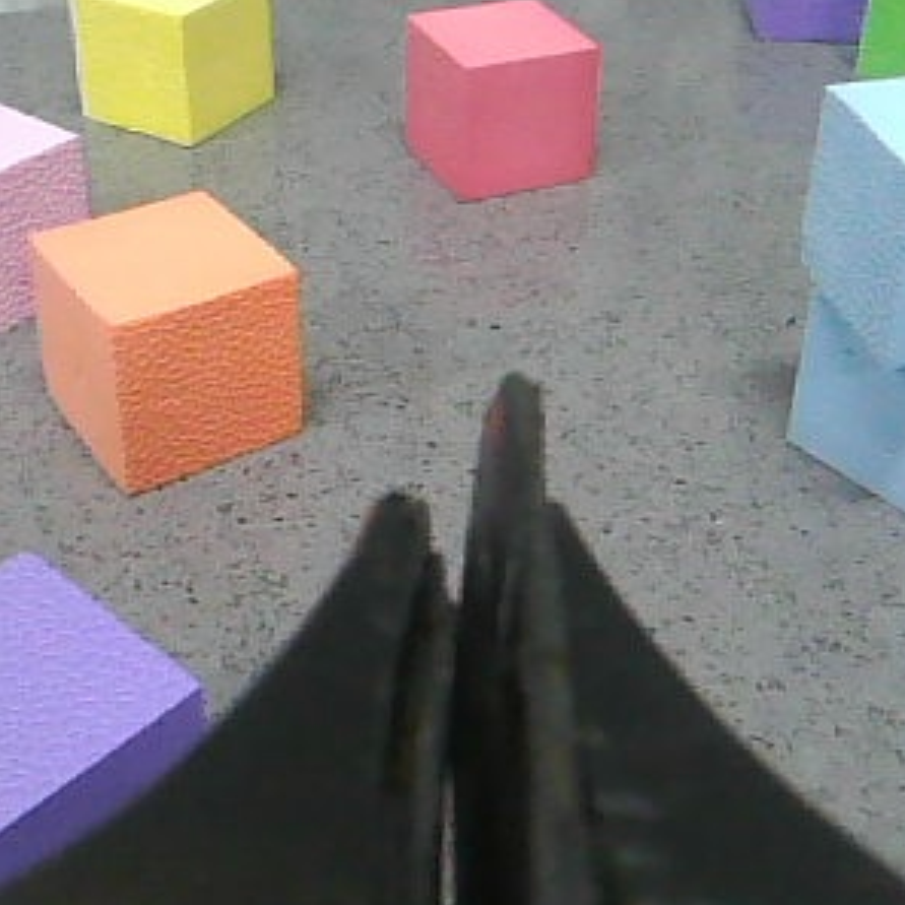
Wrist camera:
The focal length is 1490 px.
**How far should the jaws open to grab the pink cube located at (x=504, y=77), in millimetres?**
81mm

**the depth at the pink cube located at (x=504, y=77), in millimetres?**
586mm

